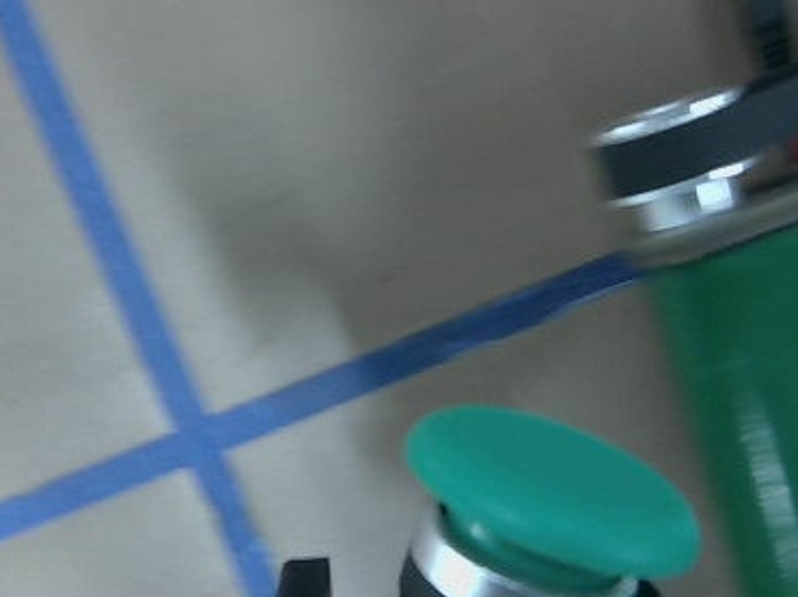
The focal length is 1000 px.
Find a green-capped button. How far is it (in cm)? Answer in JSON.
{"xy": [561, 511], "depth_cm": 13.5}
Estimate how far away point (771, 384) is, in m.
0.183
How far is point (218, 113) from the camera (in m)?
0.245
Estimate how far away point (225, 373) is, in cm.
25.3
